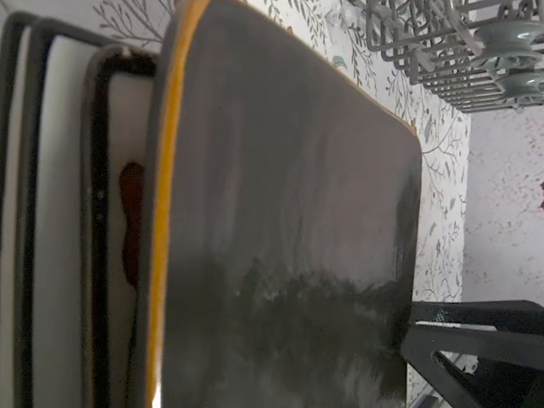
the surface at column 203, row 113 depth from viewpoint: 8.5 cm
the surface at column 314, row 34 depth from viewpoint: 25.4 cm
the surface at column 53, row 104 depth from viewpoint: 8.0 cm
